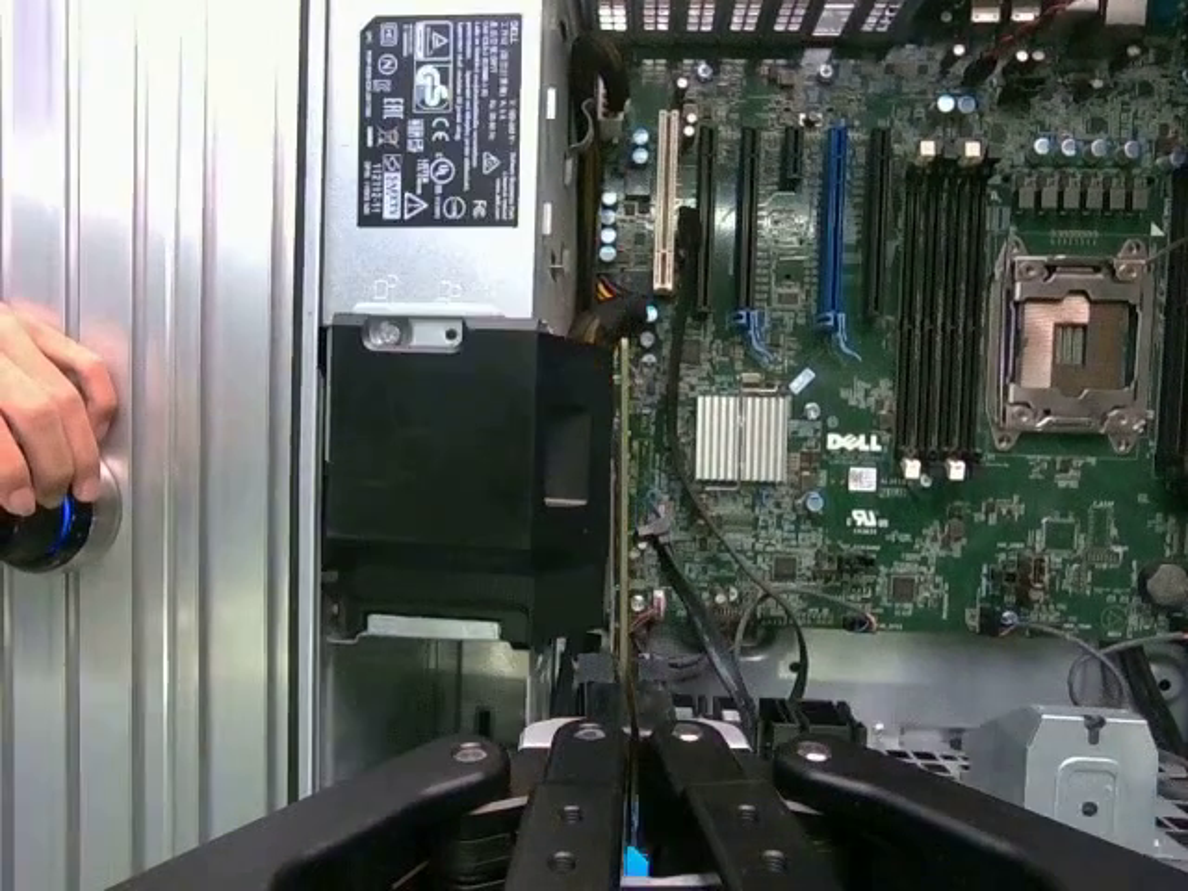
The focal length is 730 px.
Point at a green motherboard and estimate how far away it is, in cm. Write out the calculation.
Pixel: (921, 468)
Opposite edges: (893, 51), (893, 630)
Size in the image = 630 - 51 = 579 px
Actual size ≈ 28.5 cm
Depth = focal length * actual size / size in the image = 730 * 28.5 / 579 = 35.9 cm
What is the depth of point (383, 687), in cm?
30.9
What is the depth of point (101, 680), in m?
0.41
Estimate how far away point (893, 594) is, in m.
0.36
